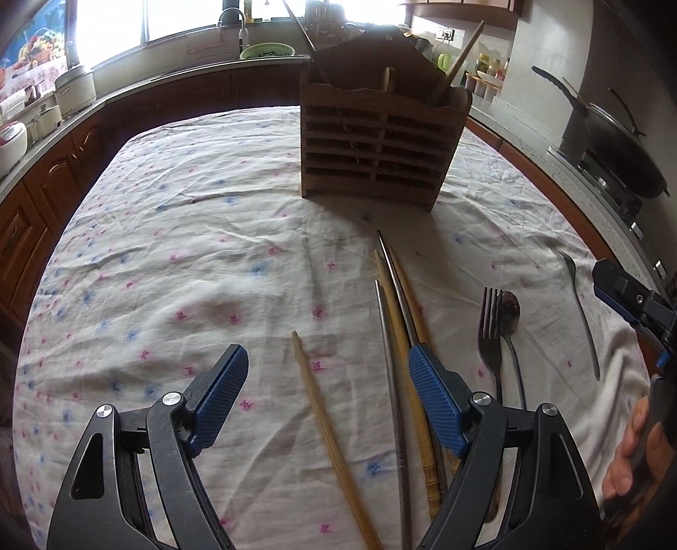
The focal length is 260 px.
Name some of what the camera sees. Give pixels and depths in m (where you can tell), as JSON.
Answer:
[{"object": "wok", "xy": [623, 148]}, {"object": "tablecloth", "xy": [190, 253], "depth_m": 0.199}, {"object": "slatted wooden utensil holder", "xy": [380, 139], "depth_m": 0.203}, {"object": "lone wooden chopstick", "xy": [325, 423], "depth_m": 0.131}, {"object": "spoon", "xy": [509, 313], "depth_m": 0.172}, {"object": "fork", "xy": [488, 331], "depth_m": 0.171}]

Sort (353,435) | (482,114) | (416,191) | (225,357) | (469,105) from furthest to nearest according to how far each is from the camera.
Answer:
(482,114)
(416,191)
(469,105)
(353,435)
(225,357)

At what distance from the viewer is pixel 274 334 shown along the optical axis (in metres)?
0.163

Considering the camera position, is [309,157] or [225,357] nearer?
[225,357]

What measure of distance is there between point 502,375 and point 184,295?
243mm

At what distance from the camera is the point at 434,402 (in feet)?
0.268

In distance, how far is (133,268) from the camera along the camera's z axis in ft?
0.603

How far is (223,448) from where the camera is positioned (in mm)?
115

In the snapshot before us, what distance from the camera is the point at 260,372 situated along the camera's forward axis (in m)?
0.147

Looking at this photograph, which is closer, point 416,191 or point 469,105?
point 469,105

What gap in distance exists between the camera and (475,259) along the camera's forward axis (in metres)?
0.221

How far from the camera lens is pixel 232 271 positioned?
0.190 meters

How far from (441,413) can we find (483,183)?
36.7 cm

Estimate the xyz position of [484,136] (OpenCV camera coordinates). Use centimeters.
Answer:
(42.7, -38.0, 53.3)

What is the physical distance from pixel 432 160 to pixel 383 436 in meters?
0.231

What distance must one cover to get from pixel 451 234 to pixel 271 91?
124.4 centimetres

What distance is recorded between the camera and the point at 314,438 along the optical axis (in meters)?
0.125

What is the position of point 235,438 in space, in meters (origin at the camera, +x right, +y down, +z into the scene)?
(-0.051, 0.090, 0.120)
